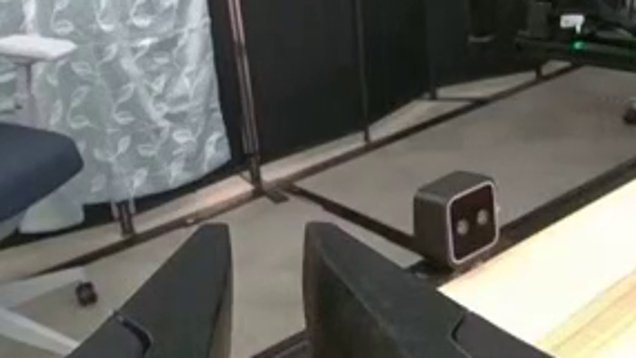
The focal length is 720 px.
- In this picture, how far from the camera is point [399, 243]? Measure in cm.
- 207.5 cm, roughly.
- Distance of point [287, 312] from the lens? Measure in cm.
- 178.1 cm or so.
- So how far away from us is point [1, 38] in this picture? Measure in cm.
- Approximately 199.5 cm.
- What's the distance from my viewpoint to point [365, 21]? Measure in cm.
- Somewhere near 276.1 cm.
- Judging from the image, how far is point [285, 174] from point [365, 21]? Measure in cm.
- Just about 67.7 cm.
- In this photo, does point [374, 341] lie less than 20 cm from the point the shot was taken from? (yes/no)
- Yes.
